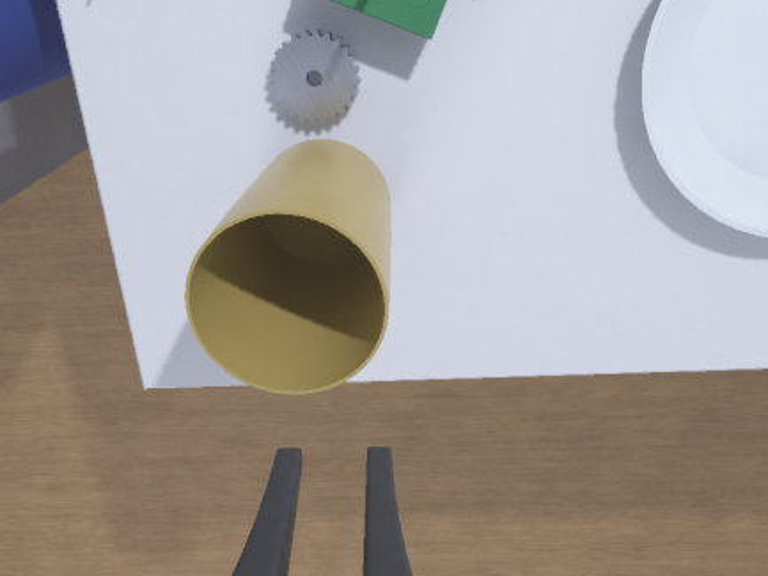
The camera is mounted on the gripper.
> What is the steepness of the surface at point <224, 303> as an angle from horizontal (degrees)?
89 degrees.
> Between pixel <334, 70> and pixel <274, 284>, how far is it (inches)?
5 inches.
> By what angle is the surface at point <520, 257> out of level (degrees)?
0 degrees.
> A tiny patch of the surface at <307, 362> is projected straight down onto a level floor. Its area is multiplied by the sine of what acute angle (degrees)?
1 degree.
